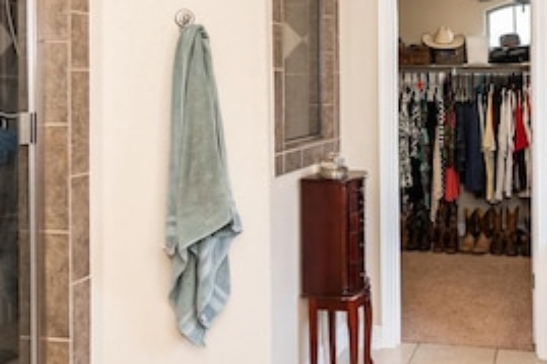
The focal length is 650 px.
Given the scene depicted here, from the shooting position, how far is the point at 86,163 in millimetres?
2407

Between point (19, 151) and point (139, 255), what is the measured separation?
0.55 meters

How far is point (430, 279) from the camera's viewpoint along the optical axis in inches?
182

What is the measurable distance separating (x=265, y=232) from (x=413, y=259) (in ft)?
9.08

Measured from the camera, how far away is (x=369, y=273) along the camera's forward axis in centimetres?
354

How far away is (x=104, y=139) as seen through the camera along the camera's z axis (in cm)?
249

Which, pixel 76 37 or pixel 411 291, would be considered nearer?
pixel 76 37

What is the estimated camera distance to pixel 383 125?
3364mm

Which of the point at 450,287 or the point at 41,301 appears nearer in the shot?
the point at 41,301

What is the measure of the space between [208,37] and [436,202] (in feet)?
10.2

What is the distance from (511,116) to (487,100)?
0.23 m

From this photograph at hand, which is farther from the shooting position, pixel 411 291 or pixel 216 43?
pixel 411 291

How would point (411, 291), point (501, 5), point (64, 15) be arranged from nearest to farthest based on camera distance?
point (64, 15)
point (411, 291)
point (501, 5)

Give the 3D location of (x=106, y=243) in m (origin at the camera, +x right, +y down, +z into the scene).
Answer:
(-0.57, 0.20, 2.54)

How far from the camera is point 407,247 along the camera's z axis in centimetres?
541

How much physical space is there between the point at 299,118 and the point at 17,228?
4.14 ft

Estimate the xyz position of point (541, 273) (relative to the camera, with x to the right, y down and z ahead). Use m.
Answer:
(1.35, 0.47, 3.17)

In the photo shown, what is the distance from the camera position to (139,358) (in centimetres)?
262

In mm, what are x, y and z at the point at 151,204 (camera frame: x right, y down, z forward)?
(-424, 67, 2548)

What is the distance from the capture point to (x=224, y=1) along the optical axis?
2.51 meters

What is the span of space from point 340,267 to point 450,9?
11.6ft

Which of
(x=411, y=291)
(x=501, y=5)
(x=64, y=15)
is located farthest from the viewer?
(x=501, y=5)

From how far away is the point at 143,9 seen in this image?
245 cm
